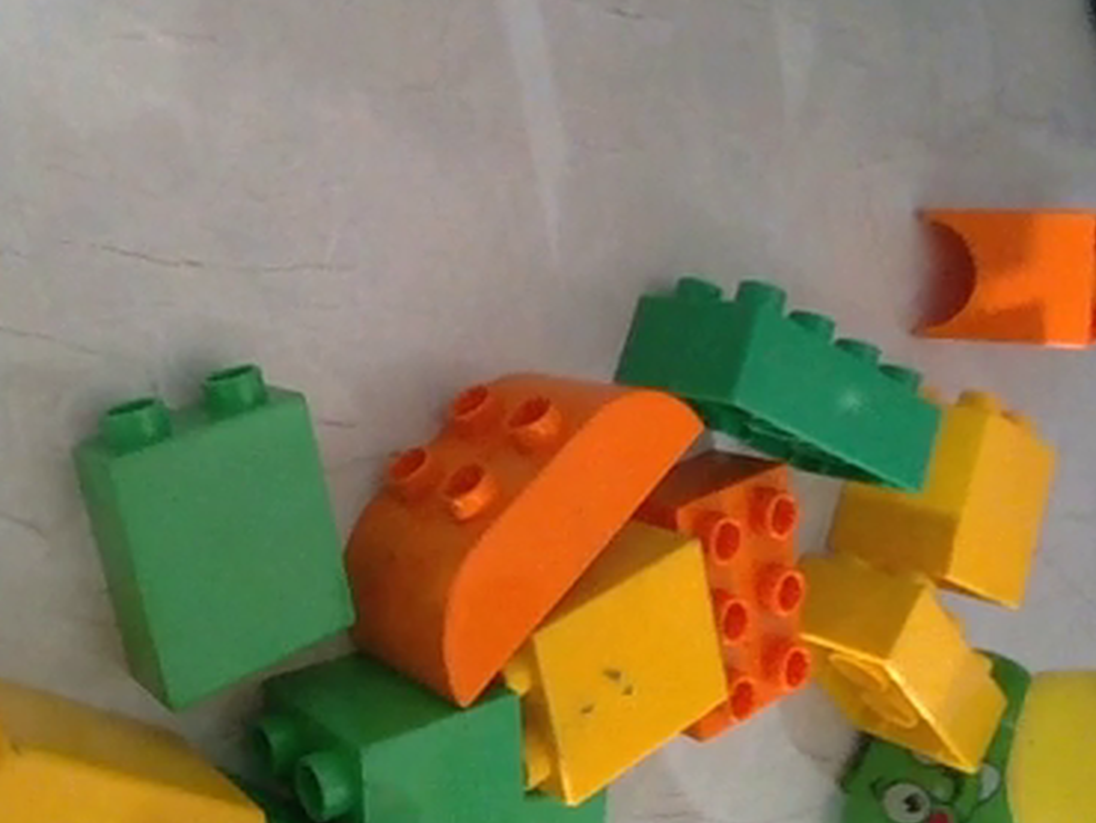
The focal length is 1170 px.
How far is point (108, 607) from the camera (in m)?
0.174
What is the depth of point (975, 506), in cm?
25.3
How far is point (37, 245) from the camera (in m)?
0.166
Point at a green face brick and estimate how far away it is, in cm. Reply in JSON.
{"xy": [212, 515], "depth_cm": 16.6}
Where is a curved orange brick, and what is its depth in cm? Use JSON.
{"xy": [494, 515], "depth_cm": 17.7}
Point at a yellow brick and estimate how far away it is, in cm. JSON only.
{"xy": [78, 803], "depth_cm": 14.0}
